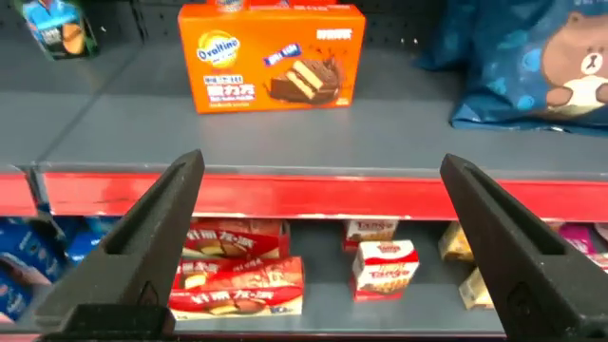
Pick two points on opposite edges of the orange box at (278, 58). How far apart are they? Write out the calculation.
Actual size ≈ 18.2 cm
Edge pixels: (185, 58), (358, 58)
Size in the image = 358 - 185 = 173 px
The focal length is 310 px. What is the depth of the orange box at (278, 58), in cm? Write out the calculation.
Depth = focal length × actual size / size in the image = 310 × 18.2 / 173 = 32.6 cm
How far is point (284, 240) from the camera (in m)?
0.633
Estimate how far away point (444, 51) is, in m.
0.438
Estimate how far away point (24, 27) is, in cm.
45.9
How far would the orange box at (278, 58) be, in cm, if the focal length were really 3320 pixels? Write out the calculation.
Depth = focal length × actual size / size in the image = 3320 × 18.2 / 173 = 349.3 cm
